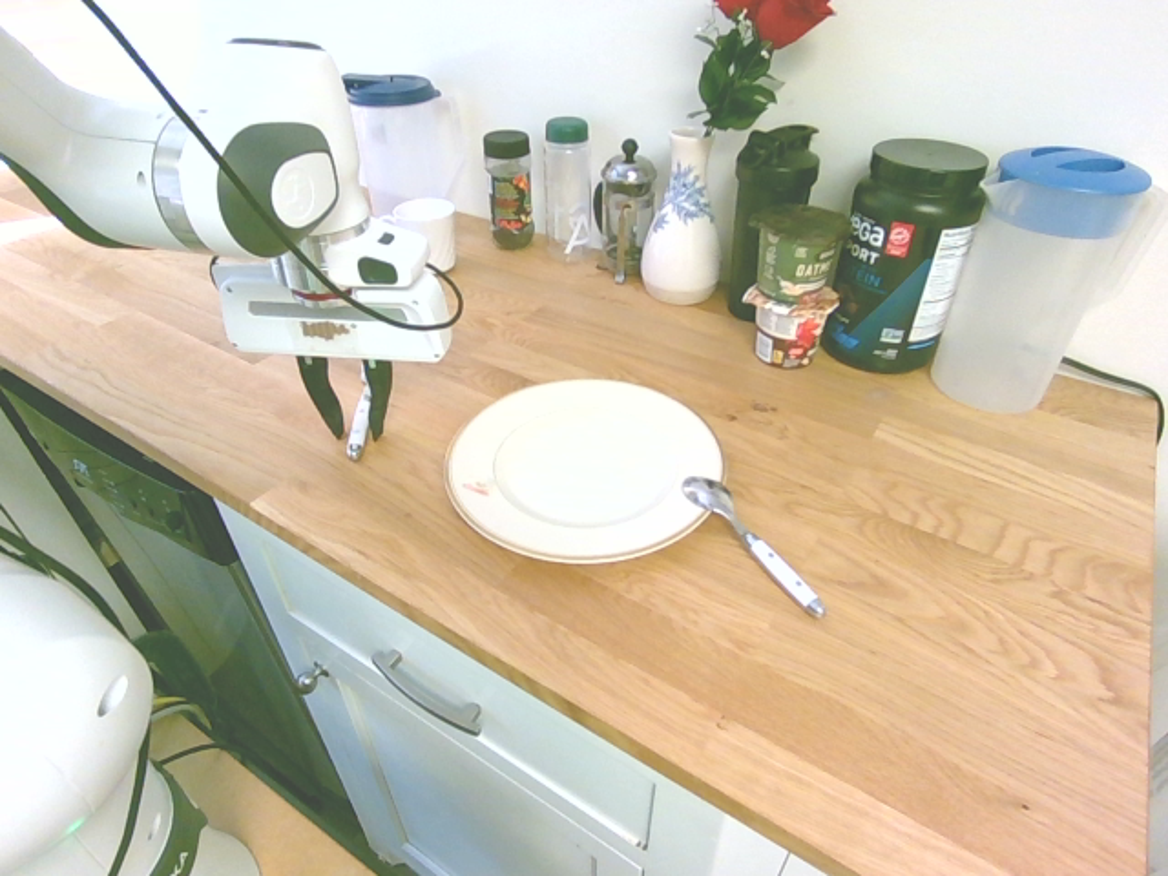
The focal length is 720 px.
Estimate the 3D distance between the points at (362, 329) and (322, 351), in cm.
4.8
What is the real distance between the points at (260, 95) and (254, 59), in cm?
3.2
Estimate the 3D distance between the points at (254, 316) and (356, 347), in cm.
9.1
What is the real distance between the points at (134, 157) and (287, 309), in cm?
18.8
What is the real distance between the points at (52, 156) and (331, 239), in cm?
17.8
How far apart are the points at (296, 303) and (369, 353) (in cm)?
7.3
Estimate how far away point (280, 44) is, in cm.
49.2
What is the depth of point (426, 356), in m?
0.639
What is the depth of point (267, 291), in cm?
61.6
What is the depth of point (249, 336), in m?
0.644
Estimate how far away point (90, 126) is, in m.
0.459
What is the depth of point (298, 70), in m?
0.496
